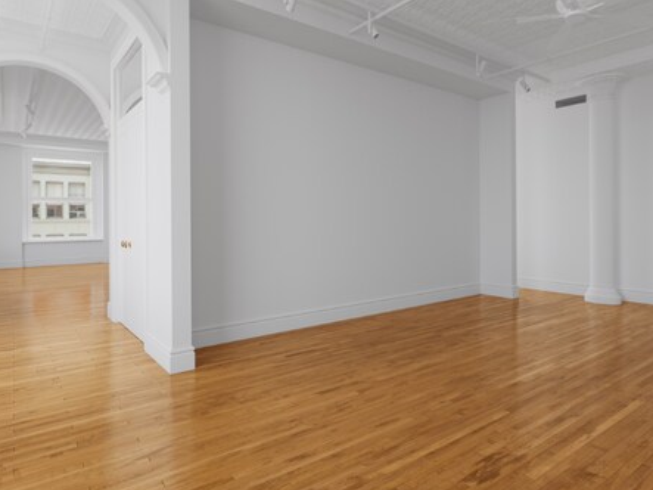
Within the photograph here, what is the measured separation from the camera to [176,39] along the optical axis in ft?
12.1

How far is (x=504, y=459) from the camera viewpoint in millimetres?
2263

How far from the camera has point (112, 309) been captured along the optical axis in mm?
5658

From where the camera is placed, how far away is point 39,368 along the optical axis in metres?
3.90

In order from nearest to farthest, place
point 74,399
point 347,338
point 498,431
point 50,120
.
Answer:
point 498,431
point 74,399
point 347,338
point 50,120

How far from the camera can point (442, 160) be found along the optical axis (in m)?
6.59

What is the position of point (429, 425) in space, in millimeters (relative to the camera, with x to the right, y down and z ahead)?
(622, 1076, 2665)

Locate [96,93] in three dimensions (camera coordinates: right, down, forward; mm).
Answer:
(-2895, -1918, 5648)

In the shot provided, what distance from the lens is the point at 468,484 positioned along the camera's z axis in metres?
2.06

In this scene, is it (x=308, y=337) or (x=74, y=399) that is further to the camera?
(x=308, y=337)

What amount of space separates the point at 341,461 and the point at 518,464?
0.89m

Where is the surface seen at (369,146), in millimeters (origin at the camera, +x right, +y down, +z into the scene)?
(565, -1287, 5701)

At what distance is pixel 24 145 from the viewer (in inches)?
467

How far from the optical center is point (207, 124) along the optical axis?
14.4 feet

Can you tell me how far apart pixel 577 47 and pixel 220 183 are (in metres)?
5.10

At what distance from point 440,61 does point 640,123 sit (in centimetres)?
323

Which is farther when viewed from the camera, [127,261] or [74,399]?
[127,261]

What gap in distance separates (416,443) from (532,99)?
6.88m

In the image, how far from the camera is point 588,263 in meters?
6.84

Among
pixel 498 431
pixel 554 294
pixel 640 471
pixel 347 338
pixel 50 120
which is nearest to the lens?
pixel 640 471

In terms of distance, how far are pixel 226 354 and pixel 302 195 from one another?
1954 millimetres

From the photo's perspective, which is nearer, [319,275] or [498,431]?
[498,431]

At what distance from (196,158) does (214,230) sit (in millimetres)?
732
